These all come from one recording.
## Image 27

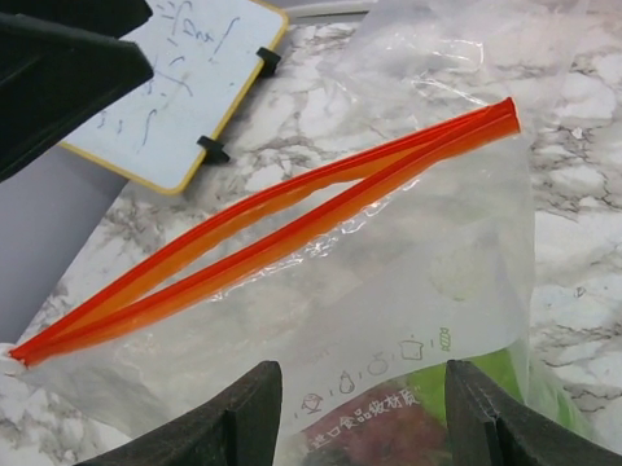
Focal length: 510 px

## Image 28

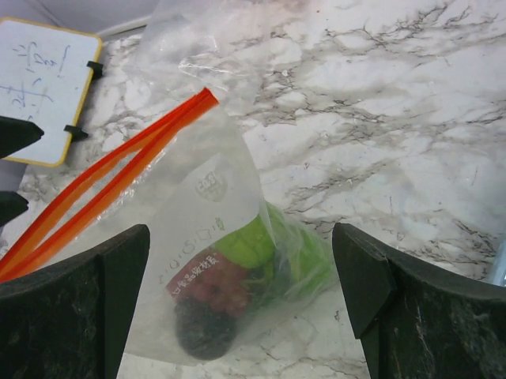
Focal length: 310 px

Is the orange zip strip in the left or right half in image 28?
left
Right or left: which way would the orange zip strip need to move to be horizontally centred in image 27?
left
